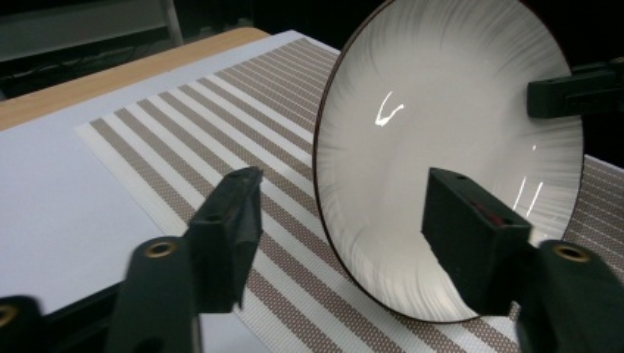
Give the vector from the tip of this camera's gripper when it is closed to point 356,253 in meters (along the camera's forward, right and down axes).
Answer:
(0.051, 0.013, 0.032)

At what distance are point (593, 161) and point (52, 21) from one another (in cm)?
165.1

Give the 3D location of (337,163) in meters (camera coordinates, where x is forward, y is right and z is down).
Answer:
(0.164, 0.013, -0.007)

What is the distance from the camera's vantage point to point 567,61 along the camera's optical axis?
0.193m

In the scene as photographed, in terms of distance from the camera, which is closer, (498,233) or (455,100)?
(498,233)

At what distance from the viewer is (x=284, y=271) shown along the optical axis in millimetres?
200

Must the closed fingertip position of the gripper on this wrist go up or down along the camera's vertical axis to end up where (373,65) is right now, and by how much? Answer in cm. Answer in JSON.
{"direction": "up", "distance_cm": 6.6}

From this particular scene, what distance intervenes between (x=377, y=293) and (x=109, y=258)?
0.166 metres

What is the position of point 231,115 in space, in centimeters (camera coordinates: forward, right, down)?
(30.8, -7.8, -5.9)

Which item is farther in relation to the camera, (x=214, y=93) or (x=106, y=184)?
(x=214, y=93)

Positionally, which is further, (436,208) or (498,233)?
(436,208)

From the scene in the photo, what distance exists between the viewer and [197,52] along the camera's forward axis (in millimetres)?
428

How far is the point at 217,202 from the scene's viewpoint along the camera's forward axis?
79 mm

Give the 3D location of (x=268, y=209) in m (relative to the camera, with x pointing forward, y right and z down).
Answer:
(0.232, -0.032, 0.024)

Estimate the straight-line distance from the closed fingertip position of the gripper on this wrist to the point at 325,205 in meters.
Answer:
0.042

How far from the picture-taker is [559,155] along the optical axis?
20.6cm

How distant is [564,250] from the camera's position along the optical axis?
0.216ft

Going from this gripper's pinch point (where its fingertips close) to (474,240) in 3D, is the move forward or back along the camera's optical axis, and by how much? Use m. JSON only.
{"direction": "back", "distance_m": 0.037}

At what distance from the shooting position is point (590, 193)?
25.6 cm

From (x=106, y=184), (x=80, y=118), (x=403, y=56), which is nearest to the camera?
(x=403, y=56)

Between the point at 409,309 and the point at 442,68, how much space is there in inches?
5.46

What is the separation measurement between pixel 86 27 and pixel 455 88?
158.1 cm

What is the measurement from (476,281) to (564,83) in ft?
0.561

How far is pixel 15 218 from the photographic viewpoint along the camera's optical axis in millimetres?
219

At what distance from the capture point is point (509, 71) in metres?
0.198

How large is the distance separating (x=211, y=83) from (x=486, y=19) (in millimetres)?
269

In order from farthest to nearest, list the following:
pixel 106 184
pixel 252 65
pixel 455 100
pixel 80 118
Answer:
pixel 252 65 > pixel 80 118 > pixel 106 184 > pixel 455 100
